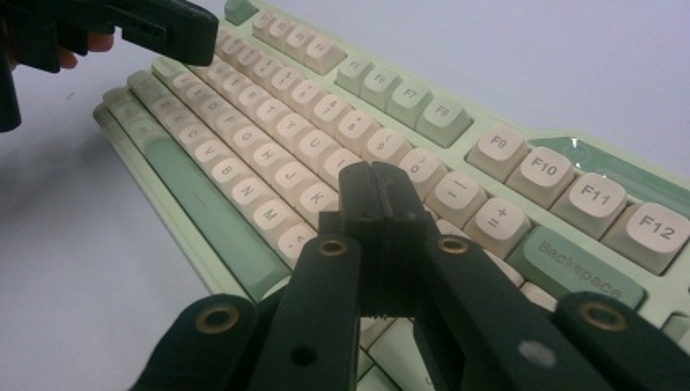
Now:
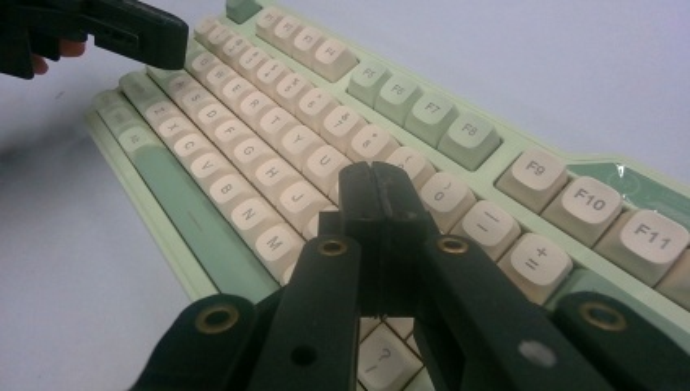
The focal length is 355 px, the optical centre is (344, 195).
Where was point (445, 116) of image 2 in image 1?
[420, 100]
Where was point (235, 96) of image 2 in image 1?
[234, 90]
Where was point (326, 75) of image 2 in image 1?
[316, 69]
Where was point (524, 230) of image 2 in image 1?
[489, 196]
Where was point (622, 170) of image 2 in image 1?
[575, 142]
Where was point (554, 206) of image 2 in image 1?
[515, 174]
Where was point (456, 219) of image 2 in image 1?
[430, 188]
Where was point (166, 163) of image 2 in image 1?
[172, 150]
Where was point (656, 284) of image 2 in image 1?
[601, 237]
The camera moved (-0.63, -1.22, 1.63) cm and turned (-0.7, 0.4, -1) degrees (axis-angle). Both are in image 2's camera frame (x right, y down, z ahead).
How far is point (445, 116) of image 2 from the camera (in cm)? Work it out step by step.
In image 1: (420, 100)
Lens distortion: small
Without the rotation = (420, 100) rotated by (0.7, -0.4, 1) degrees = (419, 97)
Parallax in x = 419 - 445 = -26 px
Pixels from centre = 419 - 344 = 75 px
Depth = (focal length * move right - pixels from centre * move ahead) / parallax = (355 * (-0.63) - 75 * 1.63) / (-26) = (-223.65 - 122.25) / (-26) = -345.9 / (-26) = 13.3 cm
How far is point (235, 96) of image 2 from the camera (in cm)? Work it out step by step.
In image 1: (234, 90)
Lens distortion: small
Without the rotation = (234, 90) rotated by (0.7, -0.4, 1) degrees = (233, 83)
Parallax in y = 83 - 96 = -13 px
Pixels from centre = 83 - 195 = -112 px
Depth = (focal length * move down - pixels from centre * move ahead) / parallax = (355 * (-1.22) - (-112) * 1.63) / (-13) = (-433.1 - (-182.56)) / (-13) = -250.54 / (-13) = 19.3 cm
